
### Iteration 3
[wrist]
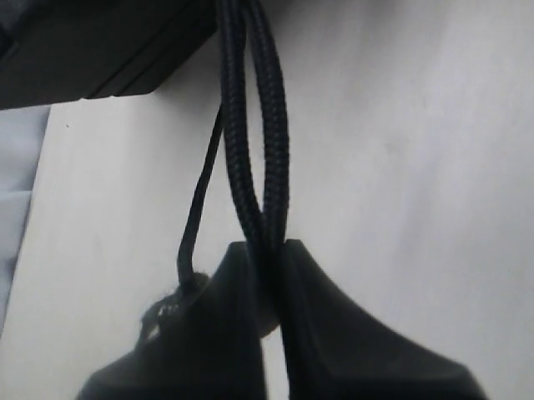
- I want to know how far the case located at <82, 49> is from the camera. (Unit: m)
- 0.239 metres.
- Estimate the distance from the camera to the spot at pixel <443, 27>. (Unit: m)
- 0.291 metres.
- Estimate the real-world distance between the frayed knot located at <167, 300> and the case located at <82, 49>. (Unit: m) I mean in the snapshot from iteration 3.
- 0.234 metres.

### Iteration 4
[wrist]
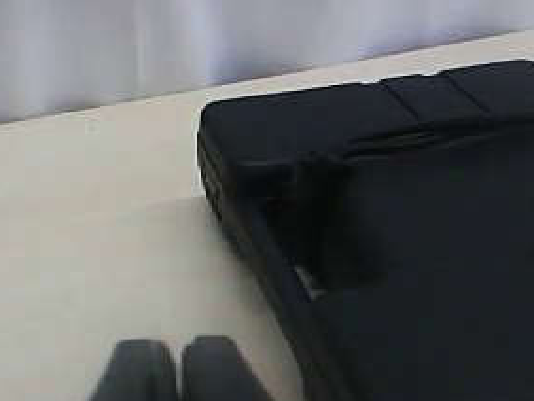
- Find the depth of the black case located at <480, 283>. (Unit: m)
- 0.405 metres.
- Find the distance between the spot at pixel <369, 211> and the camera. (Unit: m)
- 0.453 metres.
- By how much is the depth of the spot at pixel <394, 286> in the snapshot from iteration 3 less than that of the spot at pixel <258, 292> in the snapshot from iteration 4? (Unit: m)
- 0.198 metres.
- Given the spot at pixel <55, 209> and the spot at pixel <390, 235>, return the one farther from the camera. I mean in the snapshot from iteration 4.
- The spot at pixel <55, 209>.
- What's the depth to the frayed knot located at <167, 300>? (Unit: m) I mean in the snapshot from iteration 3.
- 0.381 metres.
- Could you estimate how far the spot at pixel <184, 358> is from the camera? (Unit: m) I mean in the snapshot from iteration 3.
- 0.061 metres.
